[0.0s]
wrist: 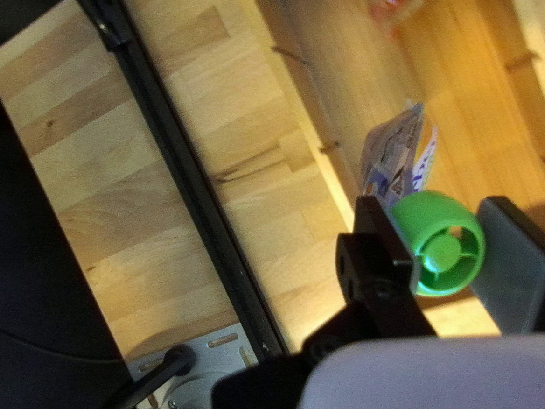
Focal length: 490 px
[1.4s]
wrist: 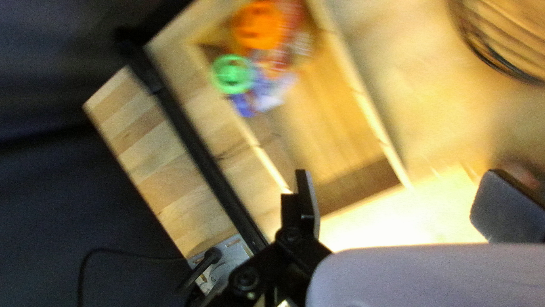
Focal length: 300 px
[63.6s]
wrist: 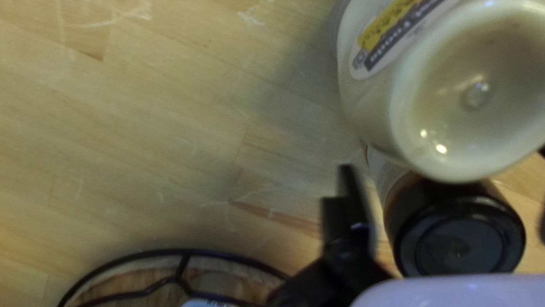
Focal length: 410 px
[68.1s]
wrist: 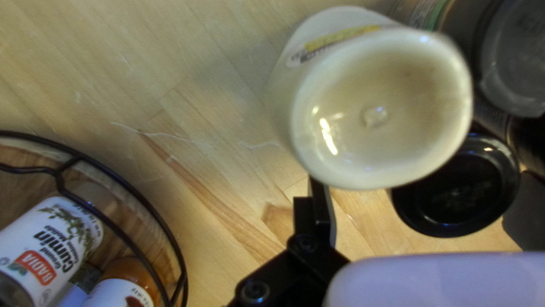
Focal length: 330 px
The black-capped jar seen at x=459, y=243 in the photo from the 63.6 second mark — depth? 0.141 m.
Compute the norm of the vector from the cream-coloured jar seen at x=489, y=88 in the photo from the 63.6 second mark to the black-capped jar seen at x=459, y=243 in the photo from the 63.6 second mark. 0.070 m.
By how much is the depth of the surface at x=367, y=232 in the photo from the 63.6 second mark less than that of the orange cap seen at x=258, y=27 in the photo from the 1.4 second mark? 0.095 m.
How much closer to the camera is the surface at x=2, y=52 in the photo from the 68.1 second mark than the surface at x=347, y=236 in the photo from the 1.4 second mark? 0.195 m.
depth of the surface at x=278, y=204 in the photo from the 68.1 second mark 0.248 m.
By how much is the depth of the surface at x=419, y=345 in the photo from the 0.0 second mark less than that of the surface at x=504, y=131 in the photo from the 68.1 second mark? 0.035 m.
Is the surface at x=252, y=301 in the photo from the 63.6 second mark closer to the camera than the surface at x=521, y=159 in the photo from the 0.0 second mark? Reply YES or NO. YES.
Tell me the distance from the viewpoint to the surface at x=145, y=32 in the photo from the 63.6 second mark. 0.225 m.
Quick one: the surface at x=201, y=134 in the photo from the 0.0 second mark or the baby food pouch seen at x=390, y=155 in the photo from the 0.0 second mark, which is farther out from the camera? The surface at x=201, y=134 in the photo from the 0.0 second mark.
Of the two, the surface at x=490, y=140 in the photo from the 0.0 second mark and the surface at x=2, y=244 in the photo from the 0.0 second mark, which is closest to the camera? The surface at x=490, y=140 in the photo from the 0.0 second mark.
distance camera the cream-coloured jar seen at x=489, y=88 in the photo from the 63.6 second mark 0.090 m.
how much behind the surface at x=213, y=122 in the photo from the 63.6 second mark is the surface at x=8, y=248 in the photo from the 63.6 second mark 0.053 m.
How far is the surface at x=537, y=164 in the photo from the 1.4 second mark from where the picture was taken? 0.327 m.
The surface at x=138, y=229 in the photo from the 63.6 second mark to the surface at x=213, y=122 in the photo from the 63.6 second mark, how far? 0.095 m.
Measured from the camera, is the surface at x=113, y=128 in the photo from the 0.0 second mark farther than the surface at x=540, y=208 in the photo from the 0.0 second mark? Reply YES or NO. YES.
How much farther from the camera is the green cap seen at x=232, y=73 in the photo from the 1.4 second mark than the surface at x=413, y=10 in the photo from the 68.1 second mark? 0.092 m.
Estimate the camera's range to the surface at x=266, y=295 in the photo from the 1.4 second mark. 0.098 m.
